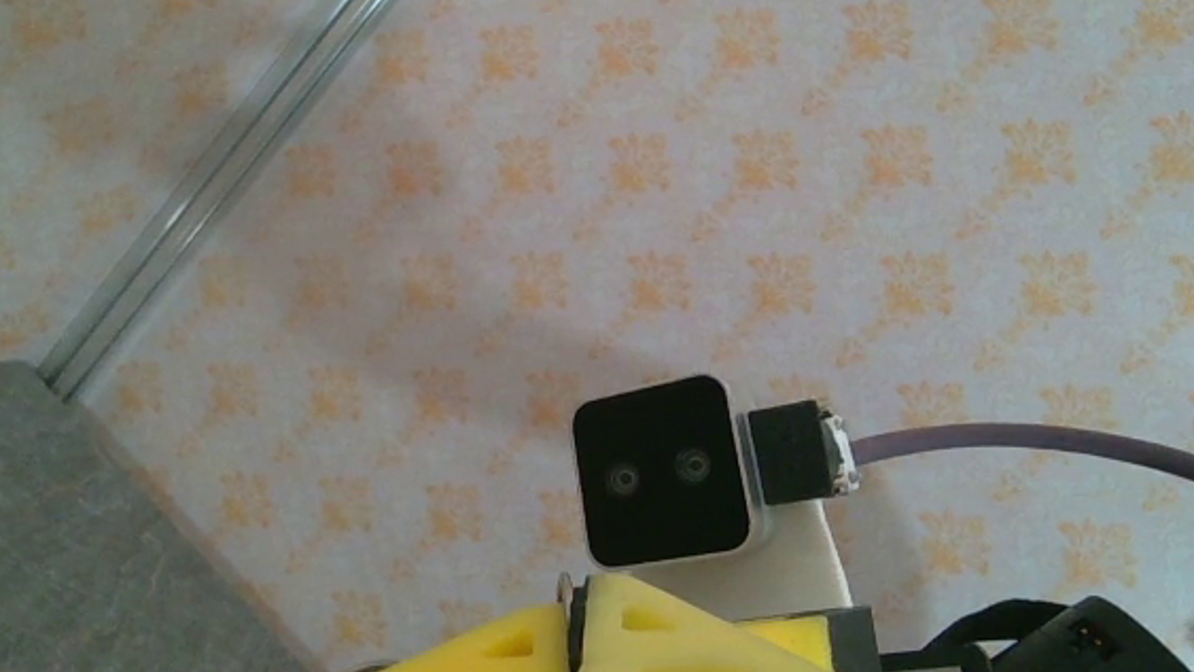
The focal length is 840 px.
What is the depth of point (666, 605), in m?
0.086
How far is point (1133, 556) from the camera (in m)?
0.570
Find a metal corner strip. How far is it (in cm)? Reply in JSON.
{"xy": [281, 126], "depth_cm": 69.9}
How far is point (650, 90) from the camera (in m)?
0.651
